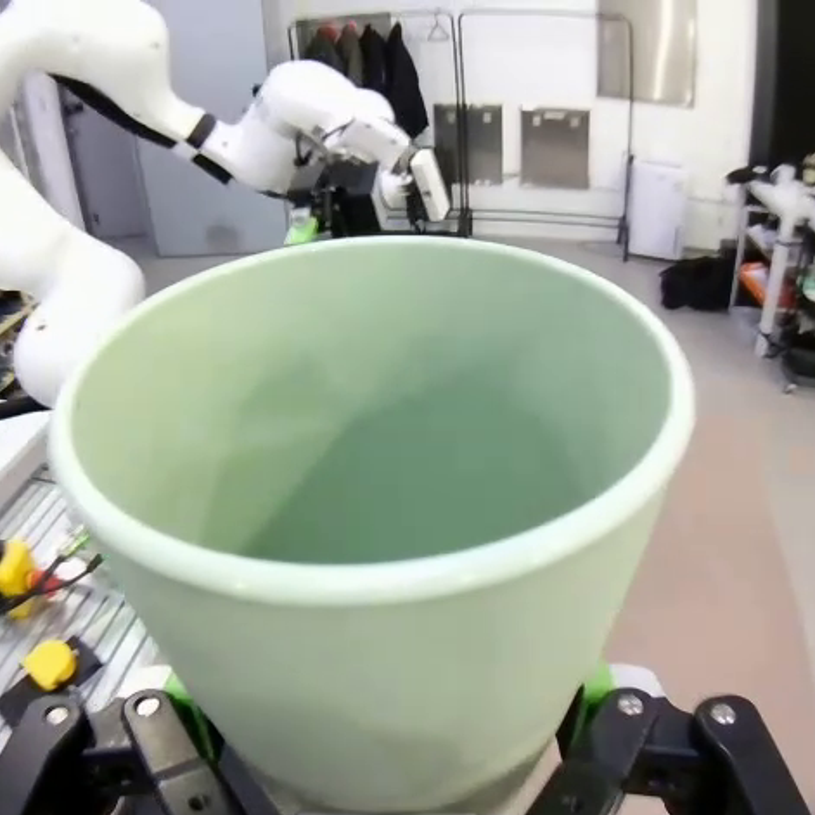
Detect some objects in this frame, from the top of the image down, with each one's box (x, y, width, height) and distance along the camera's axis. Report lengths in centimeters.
1. black jacket: [386, 22, 43, 116]; 324.5 cm
2. black jacket: [360, 24, 28, 71]; 309.0 cm
3. white cabinet: [630, 159, 57, 101]; 324.5 cm
4. light green cup: [50, 237, 644, 576]; 13.7 cm
5. black bag: [661, 256, 73, 55]; 283.8 cm
6. yellow emergency stop button: [21, 640, 57, 52]; 63.5 cm

